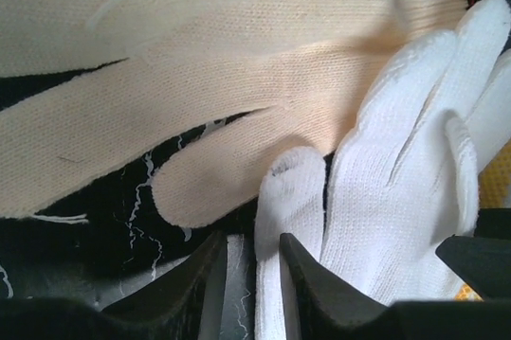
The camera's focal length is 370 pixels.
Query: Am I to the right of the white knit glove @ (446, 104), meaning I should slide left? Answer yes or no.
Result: No.
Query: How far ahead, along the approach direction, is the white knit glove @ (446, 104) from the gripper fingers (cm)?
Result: 4.7 cm.
